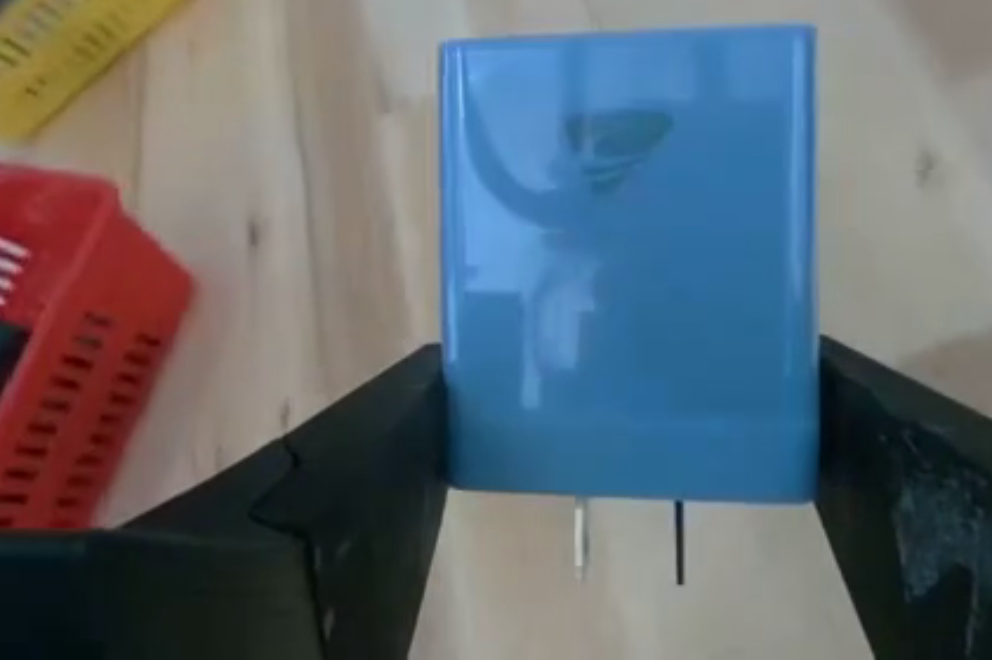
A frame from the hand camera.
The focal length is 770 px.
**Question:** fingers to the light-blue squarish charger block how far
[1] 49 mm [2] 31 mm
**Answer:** [2] 31 mm

